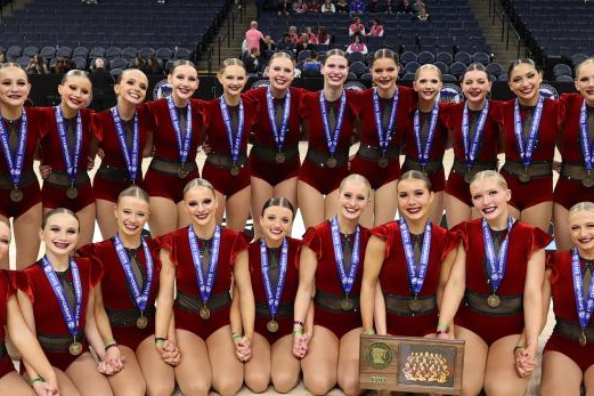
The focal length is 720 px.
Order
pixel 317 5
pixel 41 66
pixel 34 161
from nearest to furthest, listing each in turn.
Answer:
1. pixel 34 161
2. pixel 41 66
3. pixel 317 5

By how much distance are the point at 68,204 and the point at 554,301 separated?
2.63 meters

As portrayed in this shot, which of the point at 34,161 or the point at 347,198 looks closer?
the point at 347,198

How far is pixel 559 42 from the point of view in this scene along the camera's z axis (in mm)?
14137

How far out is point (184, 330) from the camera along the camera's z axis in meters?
3.61

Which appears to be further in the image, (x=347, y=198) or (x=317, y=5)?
(x=317, y=5)

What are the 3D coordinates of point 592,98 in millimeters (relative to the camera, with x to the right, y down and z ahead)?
(1600, -533, 3890)

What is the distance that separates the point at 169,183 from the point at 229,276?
1061mm

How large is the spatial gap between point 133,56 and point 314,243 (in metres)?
10.9

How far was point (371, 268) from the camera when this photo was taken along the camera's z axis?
11.5ft

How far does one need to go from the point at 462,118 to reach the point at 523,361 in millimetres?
1560

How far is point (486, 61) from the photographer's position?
42.5 feet

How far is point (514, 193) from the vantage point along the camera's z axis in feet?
13.9

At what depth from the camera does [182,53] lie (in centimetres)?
1388

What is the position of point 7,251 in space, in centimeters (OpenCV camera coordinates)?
(-125, 23, 312)

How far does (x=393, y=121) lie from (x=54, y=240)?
2199 mm

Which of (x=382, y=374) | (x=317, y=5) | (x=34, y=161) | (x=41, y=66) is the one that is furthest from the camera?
(x=317, y=5)

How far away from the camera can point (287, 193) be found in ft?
15.4

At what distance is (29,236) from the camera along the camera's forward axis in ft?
13.4

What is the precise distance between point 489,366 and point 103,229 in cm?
234

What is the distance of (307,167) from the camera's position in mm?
4659

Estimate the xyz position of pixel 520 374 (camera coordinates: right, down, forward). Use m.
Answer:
(1.06, 0.84, 3.38)

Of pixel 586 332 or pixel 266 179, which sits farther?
pixel 266 179
